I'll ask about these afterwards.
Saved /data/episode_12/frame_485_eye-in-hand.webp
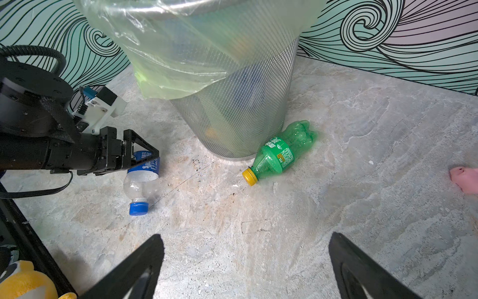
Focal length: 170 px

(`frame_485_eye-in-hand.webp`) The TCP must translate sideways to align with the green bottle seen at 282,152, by 6.9 cm to the right.
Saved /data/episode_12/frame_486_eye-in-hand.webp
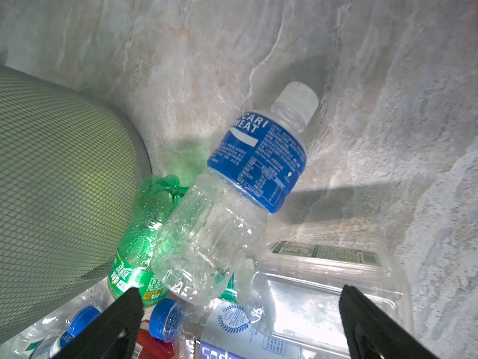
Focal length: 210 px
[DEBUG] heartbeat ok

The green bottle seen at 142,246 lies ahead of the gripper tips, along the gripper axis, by 7.8 cm.
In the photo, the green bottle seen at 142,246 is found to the left of the gripper.
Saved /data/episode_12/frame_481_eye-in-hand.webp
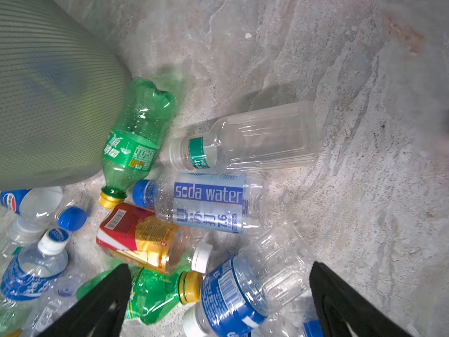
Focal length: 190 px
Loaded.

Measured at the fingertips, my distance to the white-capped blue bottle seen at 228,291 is 10.9 cm.
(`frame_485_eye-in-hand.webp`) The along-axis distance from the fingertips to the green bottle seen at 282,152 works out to 20.2 cm.
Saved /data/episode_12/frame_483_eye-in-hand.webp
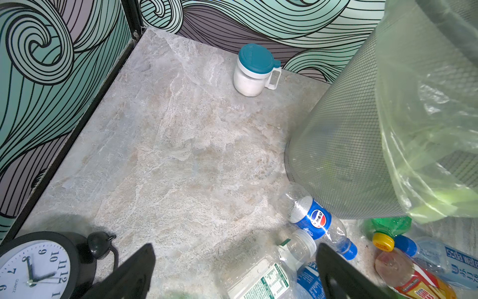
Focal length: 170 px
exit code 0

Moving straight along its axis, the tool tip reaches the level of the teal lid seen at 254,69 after 34.4 cm.
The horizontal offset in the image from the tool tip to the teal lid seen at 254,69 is 4.7 cm to the right.
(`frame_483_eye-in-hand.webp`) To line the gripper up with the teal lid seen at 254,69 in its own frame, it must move 7.6 cm up.
